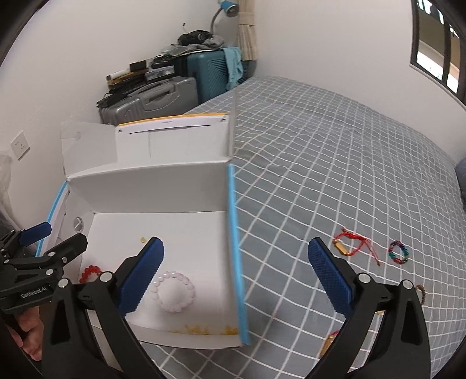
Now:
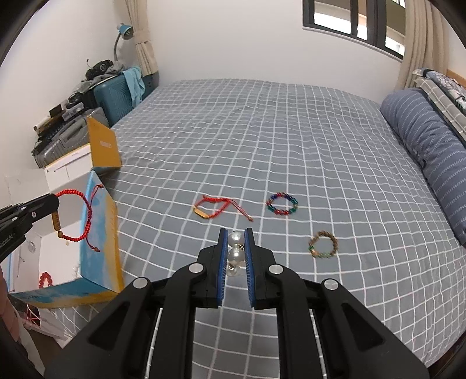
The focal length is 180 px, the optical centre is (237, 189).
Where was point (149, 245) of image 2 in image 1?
[285, 276]
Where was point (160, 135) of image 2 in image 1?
[272, 133]
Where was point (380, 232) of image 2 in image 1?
[444, 292]
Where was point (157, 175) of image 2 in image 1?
[283, 185]
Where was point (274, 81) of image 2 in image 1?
[374, 109]
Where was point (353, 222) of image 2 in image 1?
[434, 280]
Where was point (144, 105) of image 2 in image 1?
[241, 91]
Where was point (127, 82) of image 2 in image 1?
[226, 60]
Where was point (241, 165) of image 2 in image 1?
[367, 201]
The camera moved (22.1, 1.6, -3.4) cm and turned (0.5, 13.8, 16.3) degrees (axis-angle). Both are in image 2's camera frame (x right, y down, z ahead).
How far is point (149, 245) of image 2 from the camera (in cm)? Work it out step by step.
Match in image 1: (285, 276)
Lens distortion: too large to triangulate
Depth by eye ≈ 30.6 cm
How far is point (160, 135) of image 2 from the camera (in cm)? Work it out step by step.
Match in image 1: (272, 133)
Lens distortion: too large to triangulate
Depth by eye ≈ 63.0 cm
